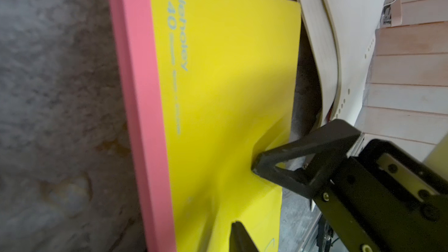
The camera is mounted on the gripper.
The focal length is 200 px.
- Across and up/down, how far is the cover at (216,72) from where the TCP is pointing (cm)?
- right: 1 cm, then up: 6 cm
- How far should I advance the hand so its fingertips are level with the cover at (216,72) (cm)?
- roughly 3 cm
